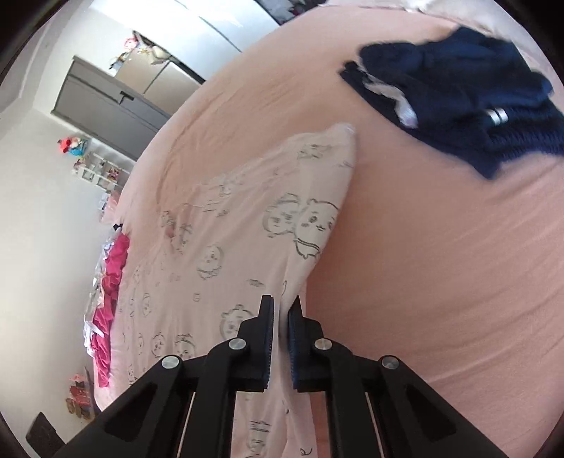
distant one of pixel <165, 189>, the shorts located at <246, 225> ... Pixel <165, 189>.
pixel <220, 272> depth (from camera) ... 21.8 cm.
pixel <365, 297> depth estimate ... 13.0 cm.
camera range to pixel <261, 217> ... 20.9 cm.
